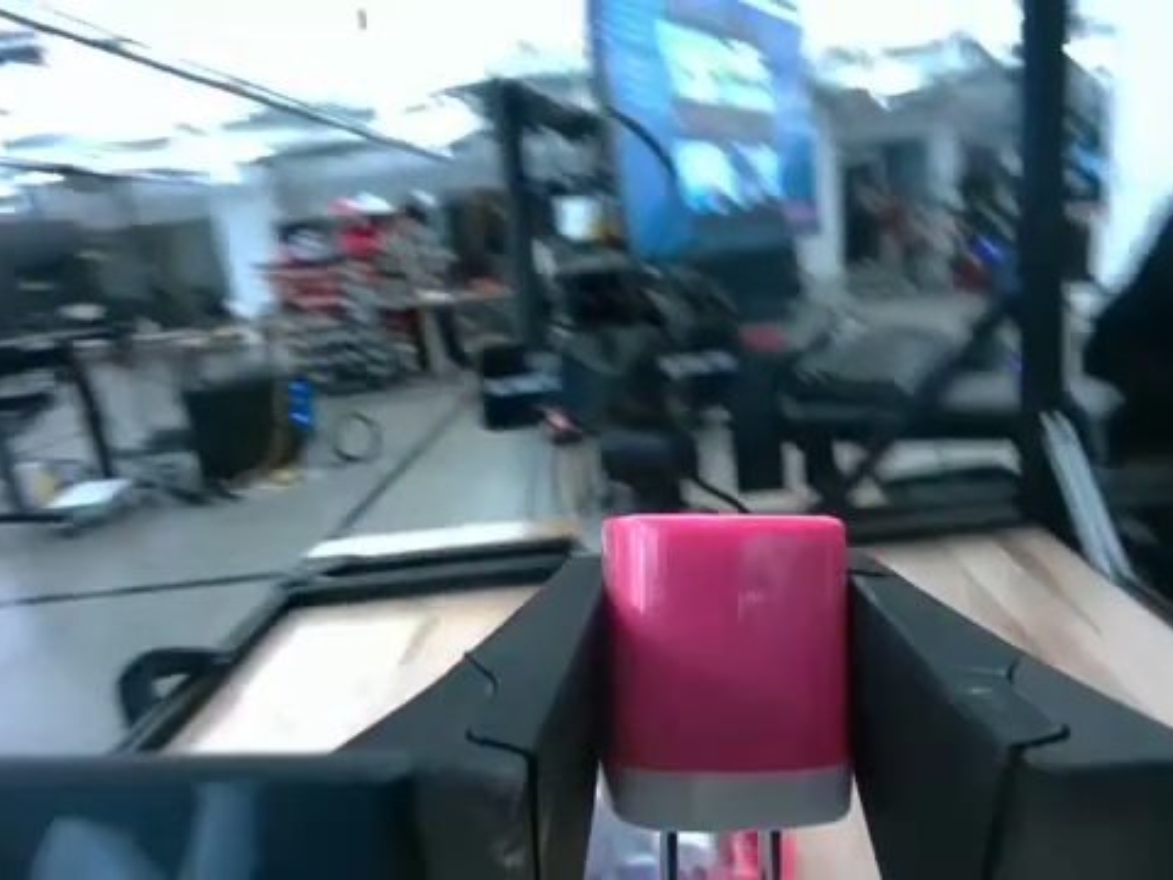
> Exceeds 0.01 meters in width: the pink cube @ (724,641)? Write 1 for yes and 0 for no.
1
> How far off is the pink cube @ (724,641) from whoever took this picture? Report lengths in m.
0.087
